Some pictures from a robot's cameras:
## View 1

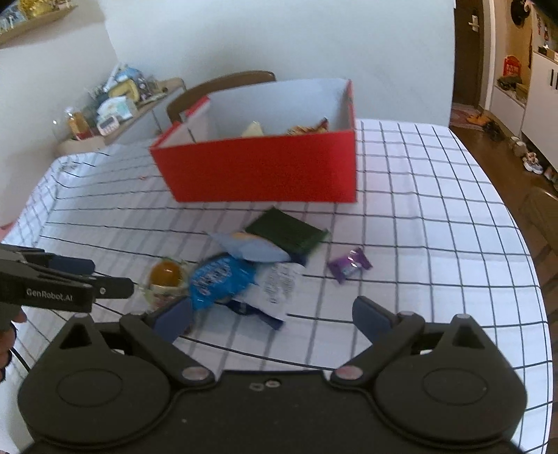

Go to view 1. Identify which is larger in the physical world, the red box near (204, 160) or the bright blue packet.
The red box.
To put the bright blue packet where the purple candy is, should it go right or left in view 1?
Right.
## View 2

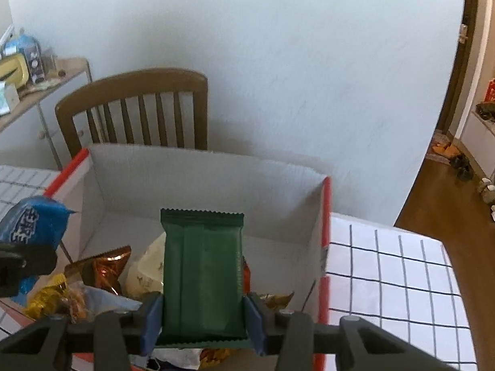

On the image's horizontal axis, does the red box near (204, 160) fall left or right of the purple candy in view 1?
Left.
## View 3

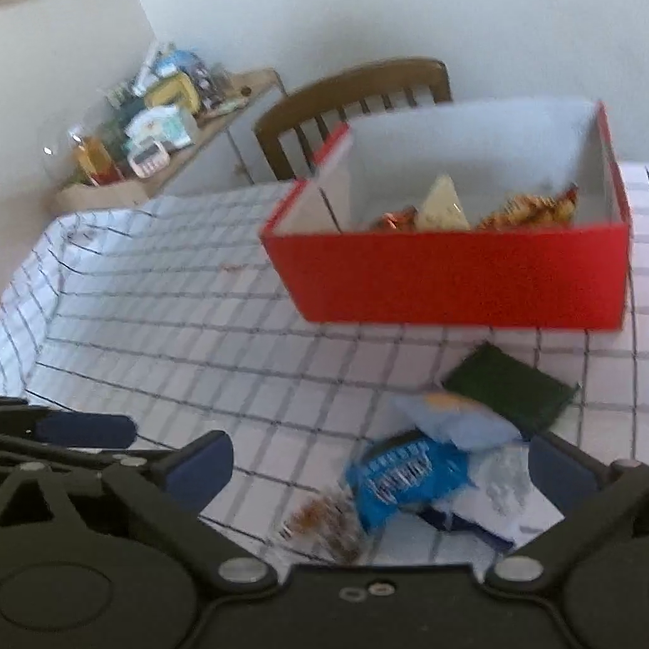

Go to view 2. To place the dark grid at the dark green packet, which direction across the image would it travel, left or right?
Left.
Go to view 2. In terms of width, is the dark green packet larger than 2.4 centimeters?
Yes.
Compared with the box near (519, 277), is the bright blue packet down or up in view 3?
Down.
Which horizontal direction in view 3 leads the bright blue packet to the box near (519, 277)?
Right.
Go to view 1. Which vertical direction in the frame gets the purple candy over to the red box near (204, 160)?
Up.
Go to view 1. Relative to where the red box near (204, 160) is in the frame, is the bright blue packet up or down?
Down.
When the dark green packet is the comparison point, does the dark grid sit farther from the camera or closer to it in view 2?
Farther.
